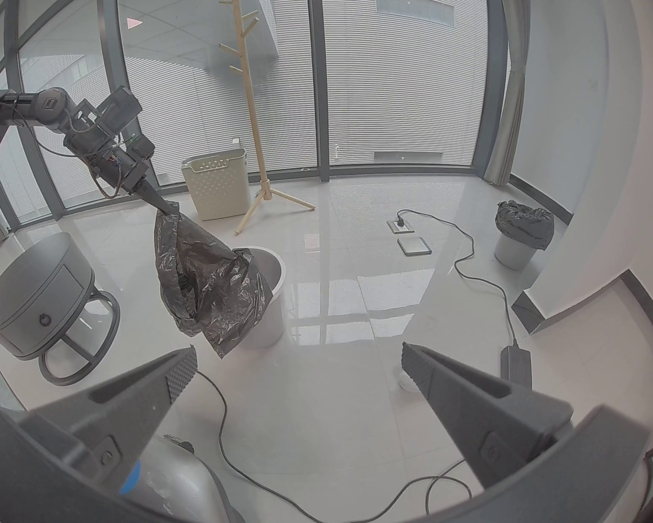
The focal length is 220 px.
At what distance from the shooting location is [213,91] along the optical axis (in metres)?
1.13

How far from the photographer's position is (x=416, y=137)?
1569 mm

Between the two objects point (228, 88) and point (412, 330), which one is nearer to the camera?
point (412, 330)

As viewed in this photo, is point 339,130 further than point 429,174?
No

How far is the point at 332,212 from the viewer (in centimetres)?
123.5

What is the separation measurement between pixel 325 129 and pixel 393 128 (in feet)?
1.84

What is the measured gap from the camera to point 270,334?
1.986 feet

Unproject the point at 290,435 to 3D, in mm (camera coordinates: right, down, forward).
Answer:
(-76, 430, 456)

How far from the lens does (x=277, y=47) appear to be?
1014mm

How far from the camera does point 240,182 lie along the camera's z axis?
3.593 ft

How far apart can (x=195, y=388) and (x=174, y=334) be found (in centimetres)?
22.7

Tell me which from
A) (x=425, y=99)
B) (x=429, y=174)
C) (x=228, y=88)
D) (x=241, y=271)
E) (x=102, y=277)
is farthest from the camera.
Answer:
(x=429, y=174)

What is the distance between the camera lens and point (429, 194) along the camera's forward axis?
56.24 inches

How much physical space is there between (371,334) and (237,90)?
5.457ft

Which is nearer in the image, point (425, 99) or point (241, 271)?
point (241, 271)

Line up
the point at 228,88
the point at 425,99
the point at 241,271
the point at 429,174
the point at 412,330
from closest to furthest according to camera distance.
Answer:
the point at 241,271
the point at 412,330
the point at 228,88
the point at 425,99
the point at 429,174

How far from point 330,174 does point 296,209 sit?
0.55m

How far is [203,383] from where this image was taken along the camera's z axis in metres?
0.53

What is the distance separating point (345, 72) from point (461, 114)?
1053 mm

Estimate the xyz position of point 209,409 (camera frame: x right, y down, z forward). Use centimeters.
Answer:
(-29.9, 40.7, 47.7)

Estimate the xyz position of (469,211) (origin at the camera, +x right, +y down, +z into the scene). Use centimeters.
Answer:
(92.4, -29.7, 126.7)

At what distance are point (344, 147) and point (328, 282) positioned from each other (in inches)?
46.55

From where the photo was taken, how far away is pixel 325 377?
0.58m
